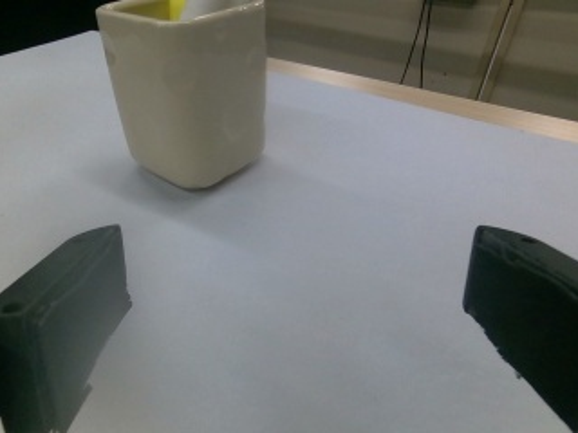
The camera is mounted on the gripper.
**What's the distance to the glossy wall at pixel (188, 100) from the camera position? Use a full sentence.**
From where the picture was taken, the glossy wall at pixel (188, 100) is about 214 mm away.

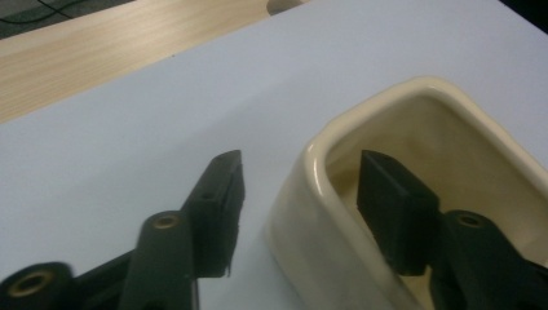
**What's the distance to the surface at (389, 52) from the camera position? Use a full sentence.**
From where the picture was taken, the surface at (389, 52) is about 280 mm away.

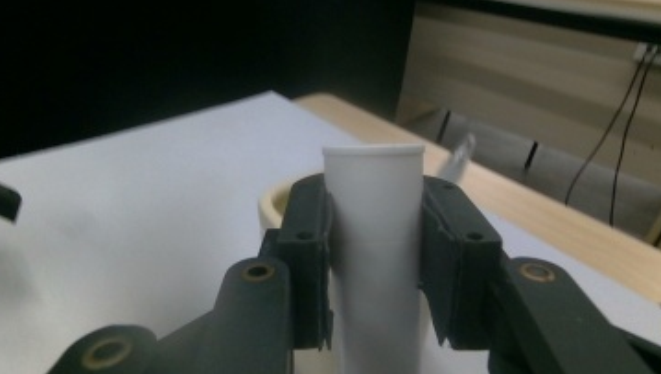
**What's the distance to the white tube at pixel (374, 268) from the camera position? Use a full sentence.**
From where the picture was taken, the white tube at pixel (374, 268) is about 92 mm away.

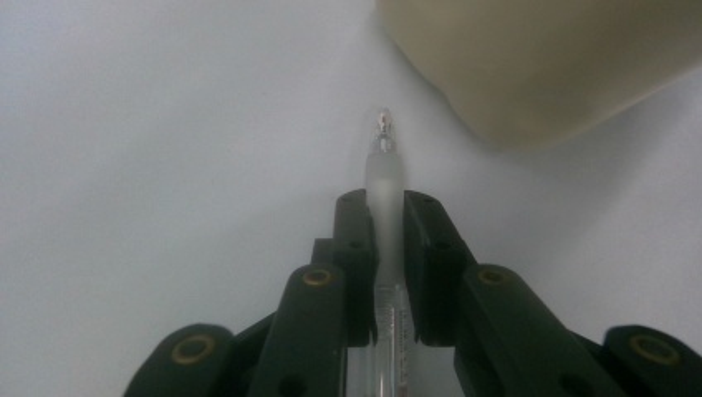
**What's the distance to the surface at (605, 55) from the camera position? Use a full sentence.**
From where the picture was taken, the surface at (605, 55) is about 64 mm away.

